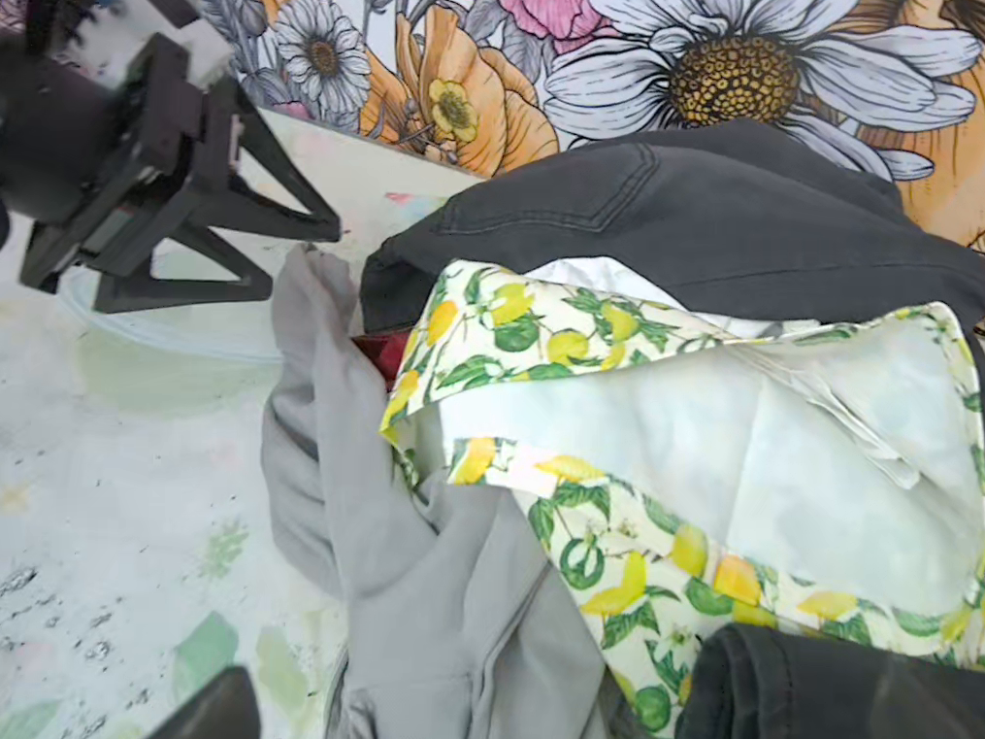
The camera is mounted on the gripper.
Would the test x < width / 2 evaluate to true for the lemon-print cloth near (730,476)?
1) no
2) yes
1
Which side edge of the image is the lemon-print cloth near (730,476) not close to, right or left?
1) left
2) right
1
